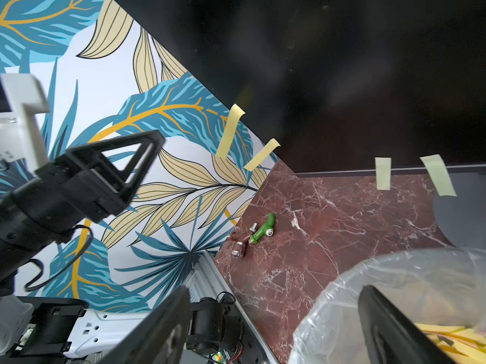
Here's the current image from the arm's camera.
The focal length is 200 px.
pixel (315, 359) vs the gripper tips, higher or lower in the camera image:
Lower.
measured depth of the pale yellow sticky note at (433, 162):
257 mm.
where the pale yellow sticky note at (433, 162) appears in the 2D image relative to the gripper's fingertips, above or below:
Above.
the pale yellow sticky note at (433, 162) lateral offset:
Right: 199 mm.
